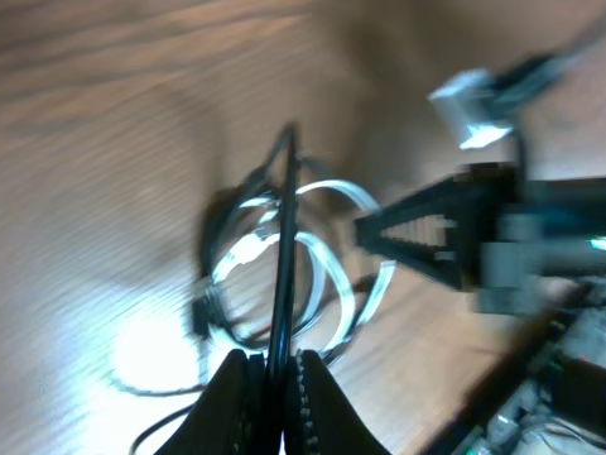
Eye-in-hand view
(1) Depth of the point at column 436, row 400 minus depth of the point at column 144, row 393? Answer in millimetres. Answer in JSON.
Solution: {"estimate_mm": 137}
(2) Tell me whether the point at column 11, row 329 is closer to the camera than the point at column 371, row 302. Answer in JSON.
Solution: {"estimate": true}
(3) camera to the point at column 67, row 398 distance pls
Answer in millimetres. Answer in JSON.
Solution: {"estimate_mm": 232}
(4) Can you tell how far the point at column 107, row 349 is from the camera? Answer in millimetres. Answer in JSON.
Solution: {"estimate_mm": 241}
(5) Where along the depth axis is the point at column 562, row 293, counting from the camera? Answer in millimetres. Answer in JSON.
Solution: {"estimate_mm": 481}
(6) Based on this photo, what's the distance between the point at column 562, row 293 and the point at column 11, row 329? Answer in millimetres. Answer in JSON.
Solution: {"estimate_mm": 526}
